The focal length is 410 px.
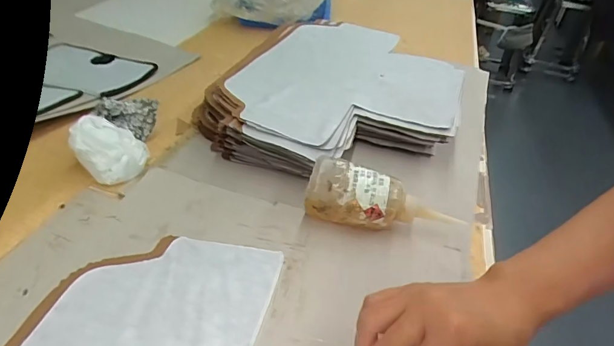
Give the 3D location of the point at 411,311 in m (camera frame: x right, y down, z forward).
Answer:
(0.072, 0.096, 0.283)

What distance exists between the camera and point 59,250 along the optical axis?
0.406m

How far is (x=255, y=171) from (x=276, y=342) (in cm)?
22.8

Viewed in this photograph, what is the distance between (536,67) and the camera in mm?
2198

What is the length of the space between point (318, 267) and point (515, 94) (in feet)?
7.020

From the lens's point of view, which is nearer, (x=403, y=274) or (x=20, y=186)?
(x=403, y=274)

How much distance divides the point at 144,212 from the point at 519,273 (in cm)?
36.5

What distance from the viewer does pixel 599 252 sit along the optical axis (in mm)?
318

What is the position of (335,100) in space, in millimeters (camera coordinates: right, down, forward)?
(38, -98, 554)

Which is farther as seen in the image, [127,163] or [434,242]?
[127,163]

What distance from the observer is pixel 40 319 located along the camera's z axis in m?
0.346

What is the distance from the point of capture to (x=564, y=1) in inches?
79.97

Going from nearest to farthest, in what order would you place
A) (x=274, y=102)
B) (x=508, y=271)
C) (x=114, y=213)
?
1. (x=508, y=271)
2. (x=114, y=213)
3. (x=274, y=102)

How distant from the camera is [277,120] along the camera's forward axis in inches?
19.32

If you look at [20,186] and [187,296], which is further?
[20,186]

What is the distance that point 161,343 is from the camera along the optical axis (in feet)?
1.107

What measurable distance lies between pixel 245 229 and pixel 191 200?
0.075 meters

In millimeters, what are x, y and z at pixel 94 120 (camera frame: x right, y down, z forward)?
(-249, -62, 483)

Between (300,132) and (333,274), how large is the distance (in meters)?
0.172

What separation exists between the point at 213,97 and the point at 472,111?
1.919 ft

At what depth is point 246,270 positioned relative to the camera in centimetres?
39.4

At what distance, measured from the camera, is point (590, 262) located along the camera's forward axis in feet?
1.041

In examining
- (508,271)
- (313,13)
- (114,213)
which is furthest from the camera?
(313,13)
